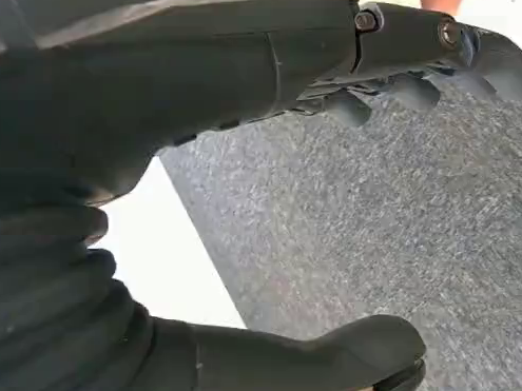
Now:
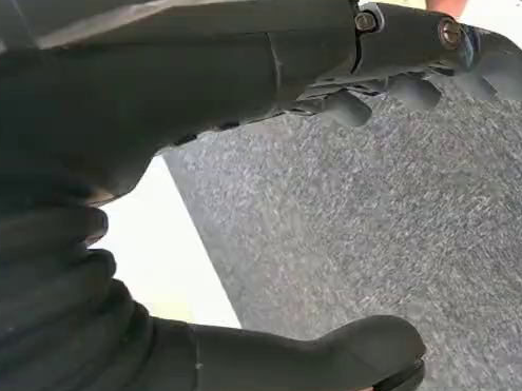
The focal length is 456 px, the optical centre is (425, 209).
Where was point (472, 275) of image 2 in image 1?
[484, 278]
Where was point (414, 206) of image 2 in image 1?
[422, 211]
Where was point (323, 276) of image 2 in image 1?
[334, 289]
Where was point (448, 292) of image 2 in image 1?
[461, 297]
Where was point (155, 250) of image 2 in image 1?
[167, 273]
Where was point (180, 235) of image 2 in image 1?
[191, 257]
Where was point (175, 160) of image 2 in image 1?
[183, 183]
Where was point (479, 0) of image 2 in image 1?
out of view
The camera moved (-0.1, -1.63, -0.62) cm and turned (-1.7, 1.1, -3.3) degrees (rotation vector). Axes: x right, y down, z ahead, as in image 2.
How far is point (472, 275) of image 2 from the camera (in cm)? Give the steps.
Same point in image 1: (484, 278)
Lens distortion: small
Without the rotation = (484, 278) rotated by (1.7, -1.1, 3.3) degrees = (471, 267)
Shift in y = 267 − 275 = -8 px, too small to triangulate
Depth by eye ≈ 82.0 cm
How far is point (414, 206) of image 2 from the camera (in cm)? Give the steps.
Same point in image 1: (422, 211)
Lens distortion: small
Without the rotation = (422, 211) rotated by (1.7, -1.1, 3.3) degrees = (414, 197)
Shift in y = 197 − 206 = -9 px, too small to triangulate
Depth by eye ≈ 87.3 cm
